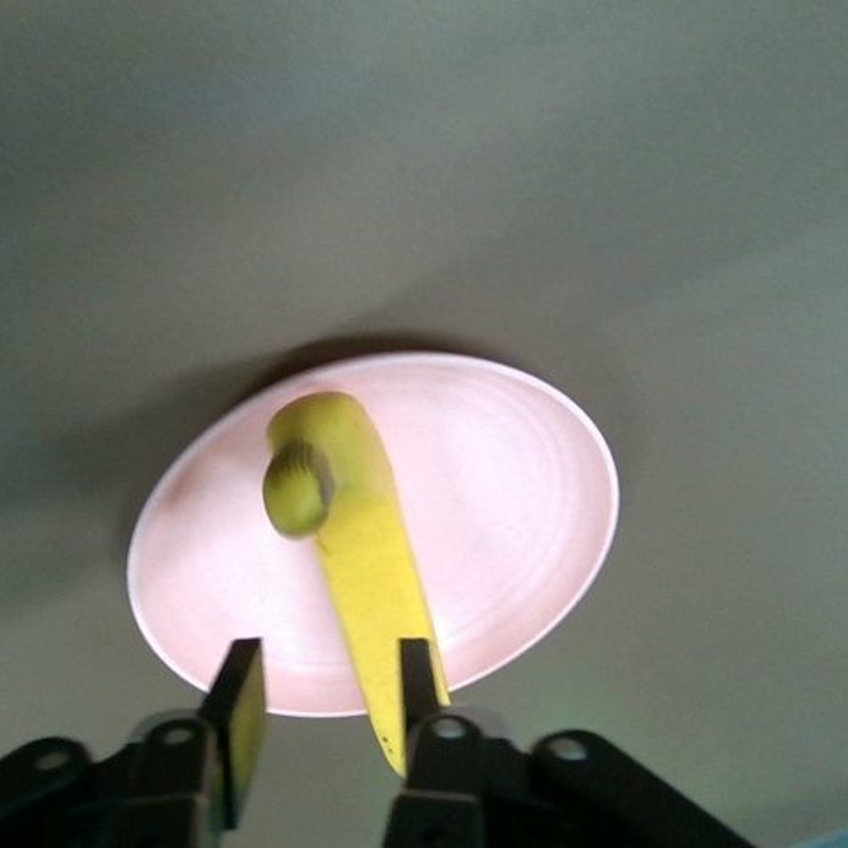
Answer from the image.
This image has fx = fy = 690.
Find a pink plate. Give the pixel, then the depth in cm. (513, 497), 28.4 centimeters
